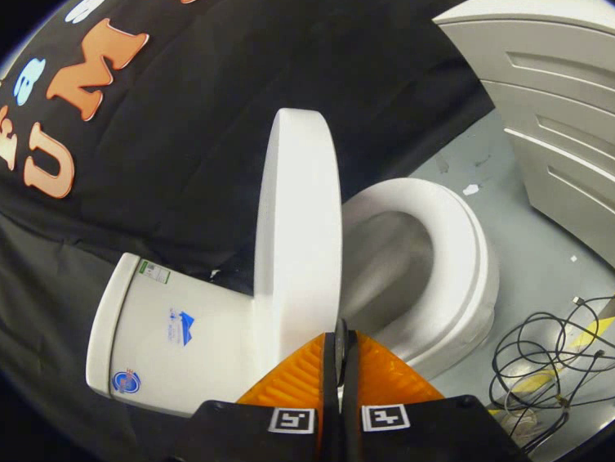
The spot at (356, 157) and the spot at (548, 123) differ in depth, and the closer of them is the spot at (548, 123).
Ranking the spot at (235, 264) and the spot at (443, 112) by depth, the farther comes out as the spot at (235, 264).
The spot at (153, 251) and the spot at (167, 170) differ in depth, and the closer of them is the spot at (167, 170).
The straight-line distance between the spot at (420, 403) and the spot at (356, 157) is 40 inches.
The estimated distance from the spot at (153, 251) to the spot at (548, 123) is 60 inches.
